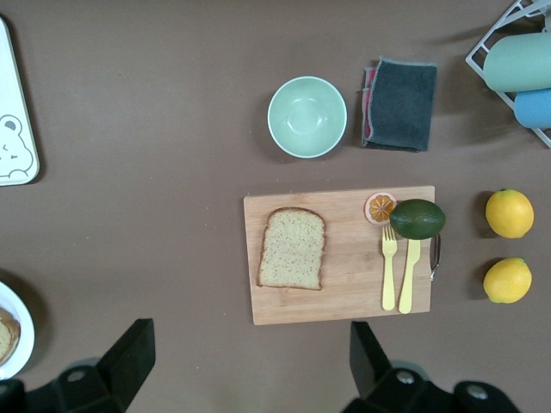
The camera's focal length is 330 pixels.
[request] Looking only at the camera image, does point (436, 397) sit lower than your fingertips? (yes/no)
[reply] Yes.
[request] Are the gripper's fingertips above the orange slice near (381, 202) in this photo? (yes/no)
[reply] No.
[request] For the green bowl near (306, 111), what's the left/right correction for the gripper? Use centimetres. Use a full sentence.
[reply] The TCP must translate sideways to align with the green bowl near (306, 111), by 6.1 cm to the right.
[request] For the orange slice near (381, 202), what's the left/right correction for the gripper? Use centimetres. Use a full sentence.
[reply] The TCP must translate sideways to align with the orange slice near (381, 202), by 19.2 cm to the right.
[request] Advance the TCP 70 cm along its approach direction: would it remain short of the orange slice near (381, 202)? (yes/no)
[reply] no
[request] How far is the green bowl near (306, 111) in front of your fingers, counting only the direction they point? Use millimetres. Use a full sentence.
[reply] Ignoring sideways offset, the green bowl near (306, 111) is ahead of the fingertips along the approach axis by 393 mm.
